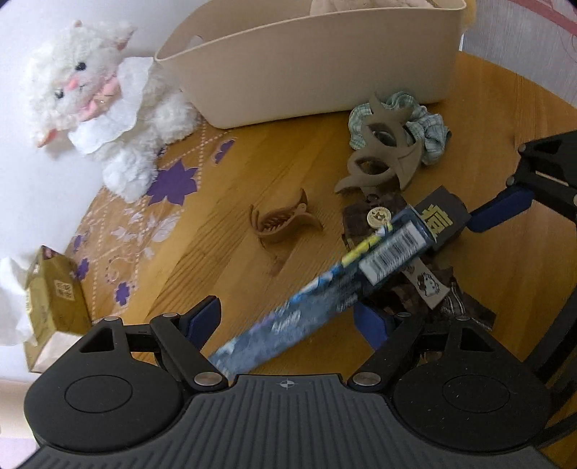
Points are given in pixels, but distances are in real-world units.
Find the distance between the spot at pixel (254, 273) and the spot at pixel (100, 94). No need to be exact.
=> I get 243 millimetres.
Find the distance between the spot at pixel (163, 225) and the spot at pixel (384, 256). No need to be exact.
=> I get 225 millimetres.
Find the distance between the spot at pixel (111, 422) and the spot at pixel (256, 277). No need to be exact.
=> I get 173 millimetres.
depth check: the spot at pixel (384, 256) beyond the spot at pixel (100, 94)? Return a boolean.
=> false
Which is nearer to the camera, would you say: the spot at pixel (256, 277) or the spot at pixel (399, 367)?
=> It's the spot at pixel (399, 367).
